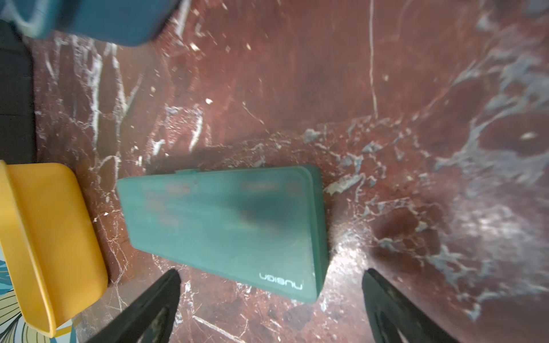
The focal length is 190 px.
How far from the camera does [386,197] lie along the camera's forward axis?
0.326ft

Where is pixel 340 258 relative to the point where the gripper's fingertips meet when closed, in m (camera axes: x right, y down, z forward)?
(0.042, 0.000, 0.021)

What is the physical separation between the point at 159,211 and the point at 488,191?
0.20 metres

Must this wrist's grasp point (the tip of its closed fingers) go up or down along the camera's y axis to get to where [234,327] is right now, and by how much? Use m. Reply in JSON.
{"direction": "down", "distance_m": 0.086}

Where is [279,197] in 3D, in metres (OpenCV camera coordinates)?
(0.005, 0.014, 0.100)

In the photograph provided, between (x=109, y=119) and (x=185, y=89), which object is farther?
(x=109, y=119)

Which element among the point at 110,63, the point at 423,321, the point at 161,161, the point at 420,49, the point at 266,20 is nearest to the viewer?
the point at 423,321

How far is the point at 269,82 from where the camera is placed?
0.405ft

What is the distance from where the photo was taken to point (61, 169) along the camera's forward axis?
1.010 ft

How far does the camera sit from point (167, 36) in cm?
16.4

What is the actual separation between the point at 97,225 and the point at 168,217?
0.848 ft

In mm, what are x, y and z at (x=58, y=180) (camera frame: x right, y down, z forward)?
(-325, 17, 297)

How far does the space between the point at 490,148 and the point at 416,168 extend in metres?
0.03

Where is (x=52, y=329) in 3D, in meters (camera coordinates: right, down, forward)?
(-0.284, 0.197, 0.252)

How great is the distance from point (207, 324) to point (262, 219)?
0.16 m

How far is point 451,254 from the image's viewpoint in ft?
0.29

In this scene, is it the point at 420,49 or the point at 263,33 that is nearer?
the point at 420,49

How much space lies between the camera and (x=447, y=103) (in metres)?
0.08

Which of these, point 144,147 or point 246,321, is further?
point 144,147

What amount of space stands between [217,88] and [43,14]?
0.315 ft

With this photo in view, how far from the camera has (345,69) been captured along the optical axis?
10.0cm

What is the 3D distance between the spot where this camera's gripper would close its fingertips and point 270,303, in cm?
7.4

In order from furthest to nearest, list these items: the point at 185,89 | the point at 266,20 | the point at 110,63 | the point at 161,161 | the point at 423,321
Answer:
the point at 110,63 > the point at 161,161 > the point at 185,89 > the point at 266,20 > the point at 423,321

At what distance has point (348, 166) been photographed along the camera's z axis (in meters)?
0.11

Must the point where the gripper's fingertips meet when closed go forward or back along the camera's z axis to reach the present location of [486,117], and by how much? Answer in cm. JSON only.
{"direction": "back", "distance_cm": 1.8}

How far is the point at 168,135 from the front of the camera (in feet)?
0.60

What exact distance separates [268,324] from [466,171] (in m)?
0.16
